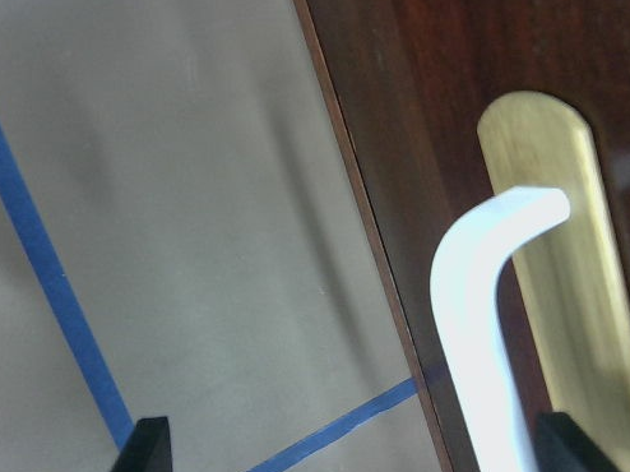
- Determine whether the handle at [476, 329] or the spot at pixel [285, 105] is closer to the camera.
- the handle at [476, 329]
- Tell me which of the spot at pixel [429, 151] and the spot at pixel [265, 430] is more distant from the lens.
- the spot at pixel [265, 430]
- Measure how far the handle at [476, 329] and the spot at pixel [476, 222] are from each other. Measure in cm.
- 2.5 cm
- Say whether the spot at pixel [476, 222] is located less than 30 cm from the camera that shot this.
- yes
